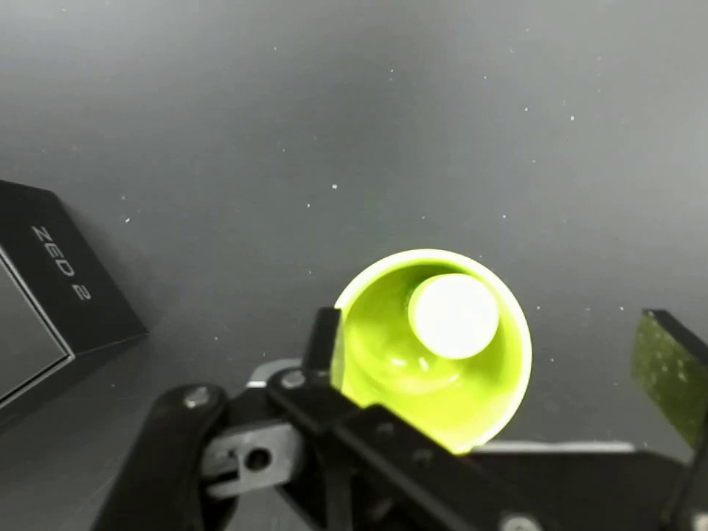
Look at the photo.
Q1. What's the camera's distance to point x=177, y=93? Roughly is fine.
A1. 0.32 meters.

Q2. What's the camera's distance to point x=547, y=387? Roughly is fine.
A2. 0.31 meters.

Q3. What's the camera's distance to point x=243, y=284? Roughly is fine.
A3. 0.32 meters.

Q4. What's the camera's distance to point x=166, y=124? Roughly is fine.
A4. 0.32 meters.

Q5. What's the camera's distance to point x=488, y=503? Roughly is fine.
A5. 0.07 meters.

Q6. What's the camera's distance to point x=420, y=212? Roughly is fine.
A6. 0.32 meters.

